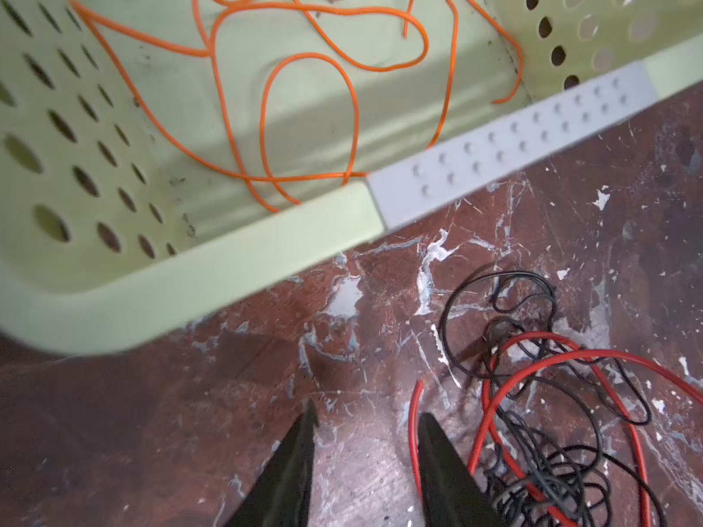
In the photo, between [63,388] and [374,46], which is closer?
[63,388]

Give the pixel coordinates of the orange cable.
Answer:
(355, 115)

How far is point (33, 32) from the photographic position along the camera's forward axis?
8.6 centimetres

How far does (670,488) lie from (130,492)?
26.3 centimetres

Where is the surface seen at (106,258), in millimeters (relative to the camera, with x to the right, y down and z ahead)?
(-58, -1, 73)

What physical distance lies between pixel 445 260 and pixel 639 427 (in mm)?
138

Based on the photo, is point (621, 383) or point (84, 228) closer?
point (84, 228)

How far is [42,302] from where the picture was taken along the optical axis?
50 millimetres

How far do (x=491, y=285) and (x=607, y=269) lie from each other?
73mm

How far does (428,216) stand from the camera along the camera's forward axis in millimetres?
149

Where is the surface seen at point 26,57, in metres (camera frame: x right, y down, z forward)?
(-0.082, -0.049, 0.078)

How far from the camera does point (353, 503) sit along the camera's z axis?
0.131 metres

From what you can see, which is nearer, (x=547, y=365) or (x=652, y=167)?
(x=547, y=365)

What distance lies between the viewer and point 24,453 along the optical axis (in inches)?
4.69

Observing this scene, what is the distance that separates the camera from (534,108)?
0.064 metres

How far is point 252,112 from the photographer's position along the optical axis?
5.45 inches

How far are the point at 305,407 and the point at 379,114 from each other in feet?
0.442

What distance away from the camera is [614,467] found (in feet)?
0.487
